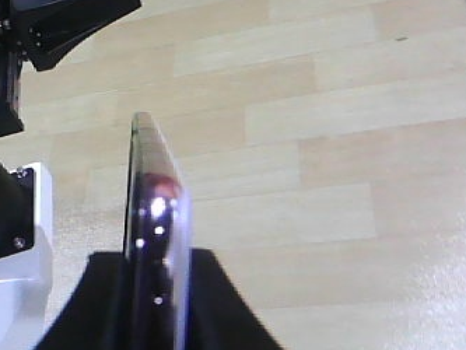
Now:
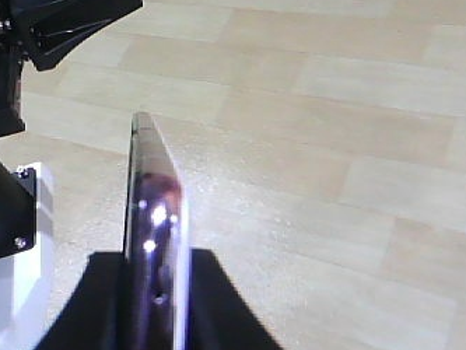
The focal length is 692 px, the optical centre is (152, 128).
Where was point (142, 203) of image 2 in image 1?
moved
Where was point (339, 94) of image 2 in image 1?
[213, 66]
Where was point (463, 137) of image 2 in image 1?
[325, 65]
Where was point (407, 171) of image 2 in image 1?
[292, 104]
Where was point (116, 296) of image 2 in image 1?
on the gripper
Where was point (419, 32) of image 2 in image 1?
[259, 1]
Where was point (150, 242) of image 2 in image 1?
moved
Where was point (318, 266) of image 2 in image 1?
[249, 200]
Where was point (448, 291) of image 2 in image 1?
[359, 179]
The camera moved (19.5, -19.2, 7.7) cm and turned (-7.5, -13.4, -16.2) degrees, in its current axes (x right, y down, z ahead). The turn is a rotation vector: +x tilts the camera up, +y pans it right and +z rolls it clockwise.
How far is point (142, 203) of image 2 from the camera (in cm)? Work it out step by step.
Match in image 1: it moved, so can't triangulate
Depth by eye ~ 10.7 cm
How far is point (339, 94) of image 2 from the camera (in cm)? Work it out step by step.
Match in image 1: (213, 66)
Lens distortion: small
Corrected for the turn = (213, 66) rotated by (7.5, 13.4, 16.2) degrees = (413, 13)
Shift in y = 13 - 94 = -81 px
Pixels from centre = 13 - 128 = -115 px
Depth = (focal length * move down - pixels from centre * move ahead) / shift = (692 * (-19.2) - (-115) * 7.7) / (-81) = (-13286.4 - (-885.5)) / (-81) = -12400.9 / (-81) = 153.1 cm
